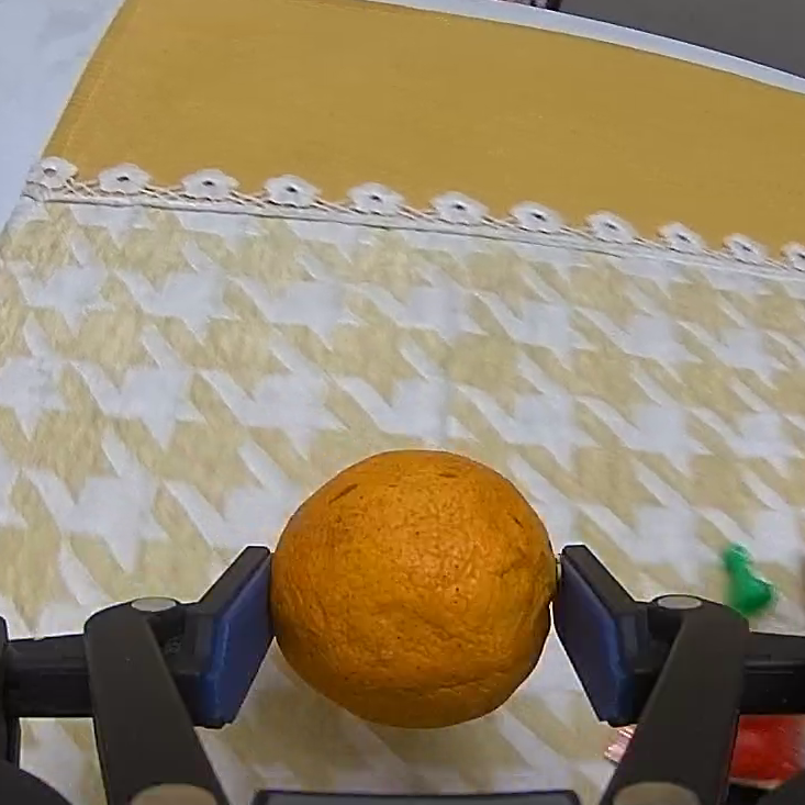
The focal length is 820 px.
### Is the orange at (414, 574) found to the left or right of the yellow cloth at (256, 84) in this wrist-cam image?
right

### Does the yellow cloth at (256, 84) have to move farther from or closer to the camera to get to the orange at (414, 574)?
closer

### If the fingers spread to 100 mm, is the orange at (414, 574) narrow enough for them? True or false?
true

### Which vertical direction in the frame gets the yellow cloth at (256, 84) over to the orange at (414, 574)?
down

